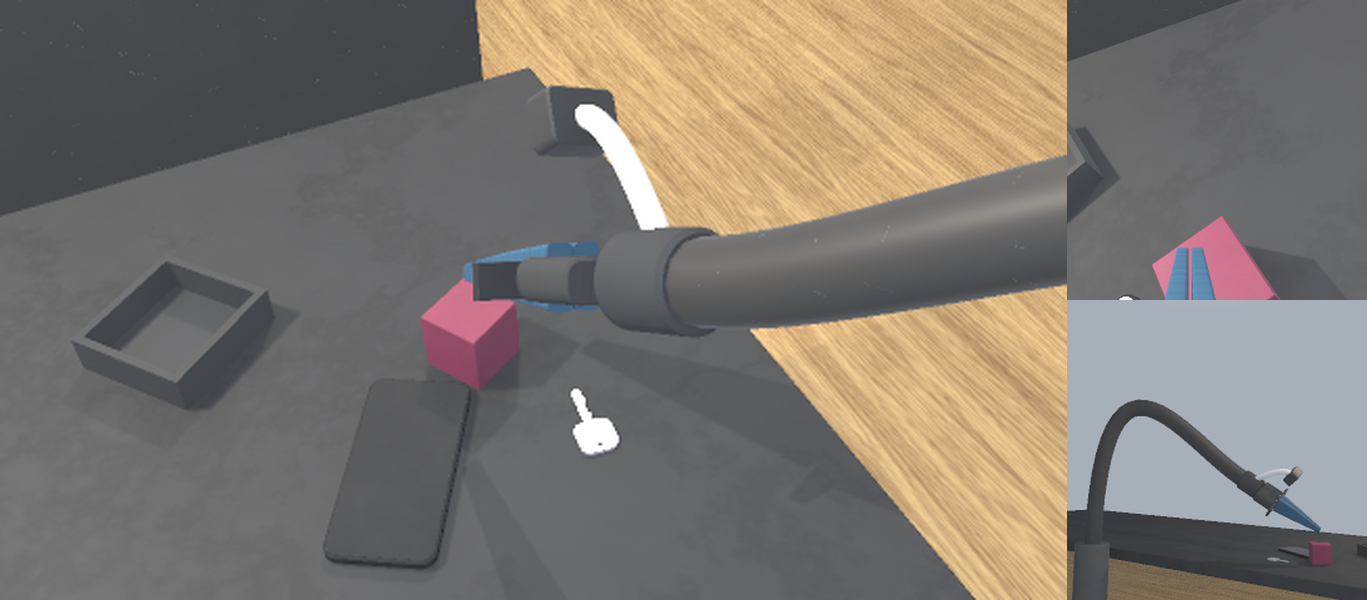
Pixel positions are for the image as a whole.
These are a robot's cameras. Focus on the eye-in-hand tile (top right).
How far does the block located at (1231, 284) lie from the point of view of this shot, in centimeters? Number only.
16
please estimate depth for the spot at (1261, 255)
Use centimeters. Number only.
21
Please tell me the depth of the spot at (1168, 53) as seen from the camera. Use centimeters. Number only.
37
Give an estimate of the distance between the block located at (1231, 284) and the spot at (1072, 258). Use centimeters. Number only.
16
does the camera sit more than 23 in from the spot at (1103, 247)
No
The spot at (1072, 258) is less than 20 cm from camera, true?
No
